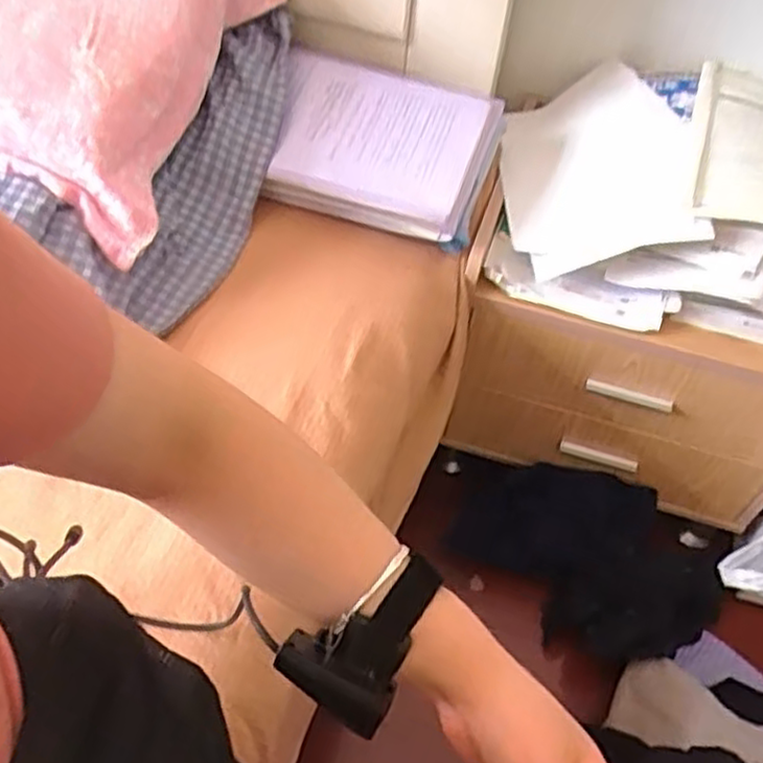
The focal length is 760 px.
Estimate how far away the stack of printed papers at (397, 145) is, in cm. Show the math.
Opposite edges: (282, 123), (478, 174)
Real span ≈ 26.1 cm
Span in pixels = √((478 − 282)² + (174 − 123)²) = 203 px
Depth = focal length × real span / span in pixels = 760 × 26.1 / 203 = 97.7 cm
